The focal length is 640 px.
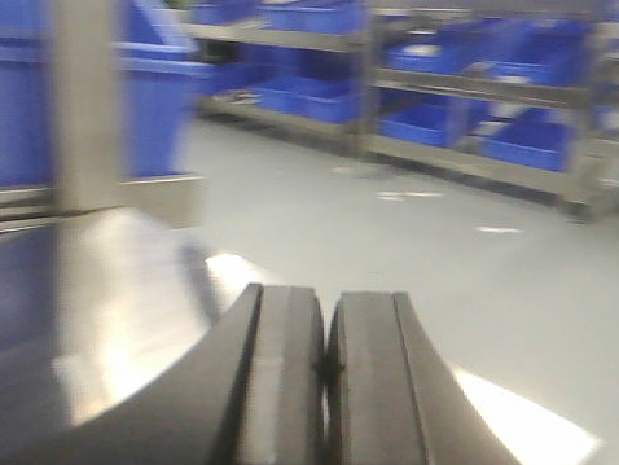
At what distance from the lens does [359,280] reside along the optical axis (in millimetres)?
2367

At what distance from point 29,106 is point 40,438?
0.428 meters

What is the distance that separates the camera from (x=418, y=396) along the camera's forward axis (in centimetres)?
8.6

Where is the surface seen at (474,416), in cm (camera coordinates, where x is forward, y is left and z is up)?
(8.4, -2.1, -2.3)

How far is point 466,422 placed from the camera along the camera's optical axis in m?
0.081

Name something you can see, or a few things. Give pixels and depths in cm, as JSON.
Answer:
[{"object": "steel upright post", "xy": [82, 53], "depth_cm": 64.8}]

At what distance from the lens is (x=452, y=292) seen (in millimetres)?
2270

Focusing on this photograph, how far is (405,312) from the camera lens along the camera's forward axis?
109 mm

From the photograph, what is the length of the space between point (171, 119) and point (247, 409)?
801mm

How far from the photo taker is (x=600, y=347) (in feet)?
6.318

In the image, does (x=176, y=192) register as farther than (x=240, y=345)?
Yes

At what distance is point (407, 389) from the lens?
0.087 m

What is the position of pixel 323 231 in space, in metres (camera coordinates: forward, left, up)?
(2.831, -0.060, 0.006)

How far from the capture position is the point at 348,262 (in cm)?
251.5

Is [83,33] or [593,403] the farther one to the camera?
[593,403]

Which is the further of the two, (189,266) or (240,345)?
(189,266)

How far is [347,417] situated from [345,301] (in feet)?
0.092

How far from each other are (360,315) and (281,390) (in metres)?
0.021
